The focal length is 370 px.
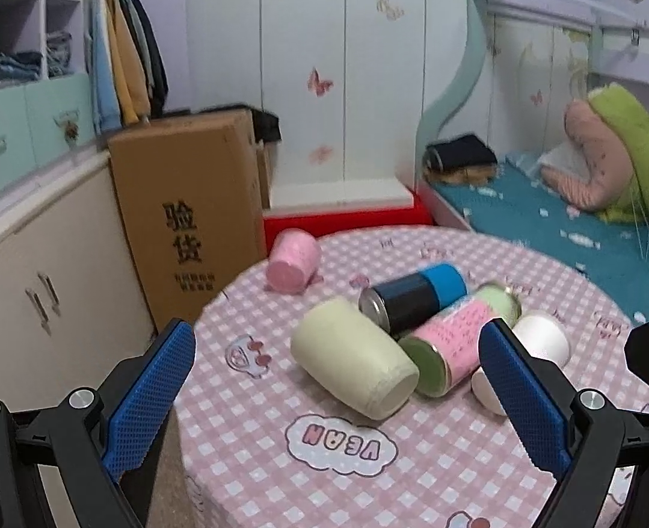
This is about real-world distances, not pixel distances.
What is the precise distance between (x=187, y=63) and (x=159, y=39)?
0.185 m

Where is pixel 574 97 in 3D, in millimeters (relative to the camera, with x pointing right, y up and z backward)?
(1480, 934, -1650)

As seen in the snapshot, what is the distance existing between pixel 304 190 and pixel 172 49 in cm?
92.0

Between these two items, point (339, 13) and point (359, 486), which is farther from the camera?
point (339, 13)

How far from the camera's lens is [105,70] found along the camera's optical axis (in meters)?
0.958

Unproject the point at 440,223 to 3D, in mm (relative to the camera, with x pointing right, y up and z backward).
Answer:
(509, 173, -1561)

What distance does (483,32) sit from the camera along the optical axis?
4.765ft

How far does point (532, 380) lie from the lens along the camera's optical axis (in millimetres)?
80

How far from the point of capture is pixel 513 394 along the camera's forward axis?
0.285 feet

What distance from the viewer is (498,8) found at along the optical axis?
1.373m

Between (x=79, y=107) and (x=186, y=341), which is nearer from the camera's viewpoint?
(x=186, y=341)

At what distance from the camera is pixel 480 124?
5.666 feet

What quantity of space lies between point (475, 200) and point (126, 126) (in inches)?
54.82

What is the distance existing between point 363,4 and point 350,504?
179.9 cm

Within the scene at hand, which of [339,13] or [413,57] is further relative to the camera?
[413,57]

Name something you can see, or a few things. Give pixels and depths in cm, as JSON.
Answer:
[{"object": "pale green cup", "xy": [352, 357], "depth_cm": 30.1}]

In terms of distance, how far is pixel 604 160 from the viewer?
115.7 centimetres

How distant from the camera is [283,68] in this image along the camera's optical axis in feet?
5.011
